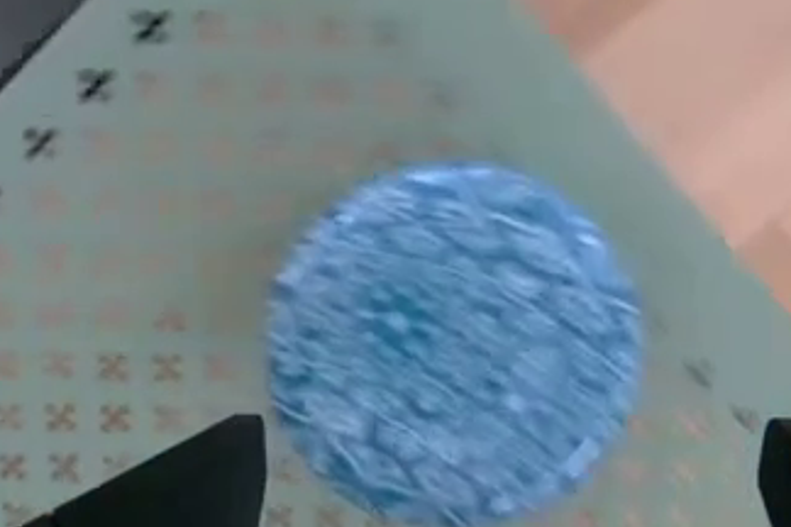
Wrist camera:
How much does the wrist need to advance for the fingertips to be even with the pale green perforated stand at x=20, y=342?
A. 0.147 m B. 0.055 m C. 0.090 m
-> B. 0.055 m
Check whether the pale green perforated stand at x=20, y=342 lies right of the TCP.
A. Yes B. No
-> B. No
